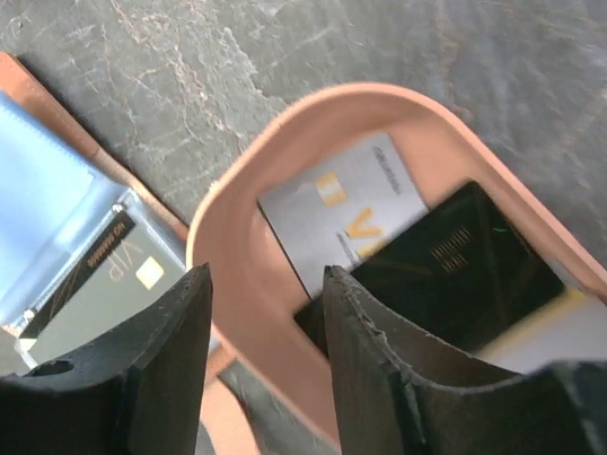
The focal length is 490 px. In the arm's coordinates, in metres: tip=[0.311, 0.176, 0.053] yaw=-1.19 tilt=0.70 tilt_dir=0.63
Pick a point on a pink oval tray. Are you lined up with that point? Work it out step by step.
Pink oval tray: pixel (247, 242)
Where the gripper would land, going straight down: (289, 240)
Error right in the picture: about -0.017 m
Error up in the picture: about -0.001 m
Picture right, in the arm's axes = (cos(yaw), sin(yaw)) = (cos(-1.19), sin(-1.19)) = (0.372, -0.928)
Picture up, in the arm's axes = (-sin(yaw), cos(yaw)) = (0.928, 0.372)
Move = error right * picture right + error up * picture up = -0.017 * (0.372, -0.928) + (-0.001) * (0.928, 0.372) = (-0.007, 0.015) m
Goal = tip + move = (0.311, 0.176) + (-0.007, 0.015) = (0.304, 0.191) m
Length of the move = sqrt((-0.007)^2 + 0.015^2) = 0.017 m
Lined up (within 0.02 m)? 0.017 < 0.02, so yes
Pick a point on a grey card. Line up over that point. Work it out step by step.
Grey card: pixel (106, 287)
Where the gripper would land, going straight down: (289, 240)
Error right in the picture: about -0.075 m
Error up in the picture: about -0.022 m
Picture right, in the arm's axes = (cos(yaw), sin(yaw)) = (cos(-1.19), sin(-1.19)) = (0.372, -0.928)
Picture up, in the arm's axes = (-sin(yaw), cos(yaw)) = (0.928, 0.372)
Move = error right * picture right + error up * picture up = -0.075 * (0.372, -0.928) + (-0.022) * (0.928, 0.372) = (-0.048, 0.061) m
Goal = tip + move = (0.311, 0.176) + (-0.048, 0.061) = (0.263, 0.237) m
Length of the move = sqrt((-0.048)^2 + 0.061^2) = 0.078 m
Lined up already (within 0.02 m)? 0.078 >= 0.02, so no
